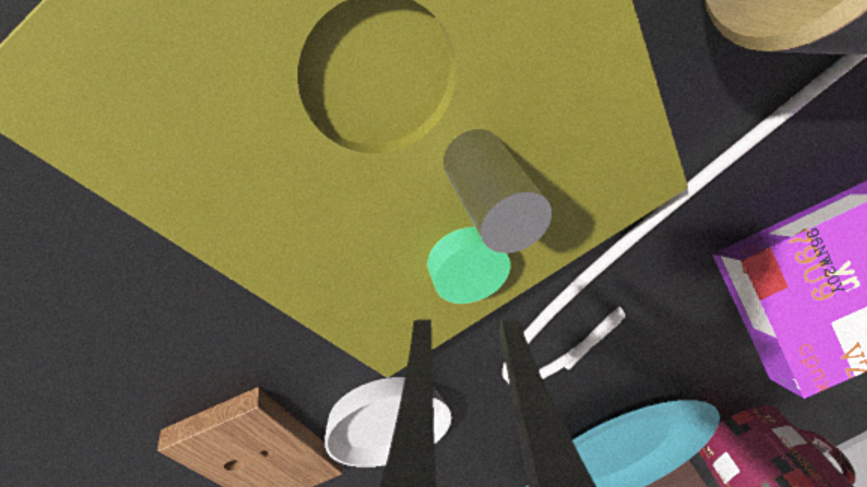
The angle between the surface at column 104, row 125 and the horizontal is 0 deg.
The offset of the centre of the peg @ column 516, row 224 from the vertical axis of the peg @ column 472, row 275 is 2.0in.
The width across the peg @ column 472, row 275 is 1.3in.
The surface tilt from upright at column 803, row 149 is 90 deg.
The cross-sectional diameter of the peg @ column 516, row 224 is 0.9in.
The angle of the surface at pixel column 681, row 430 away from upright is 69 deg.
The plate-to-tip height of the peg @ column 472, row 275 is 0.5in.
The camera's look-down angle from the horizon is 48 deg.
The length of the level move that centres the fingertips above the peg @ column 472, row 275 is 2.5in.
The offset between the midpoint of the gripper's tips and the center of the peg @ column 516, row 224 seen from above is 1.2in.
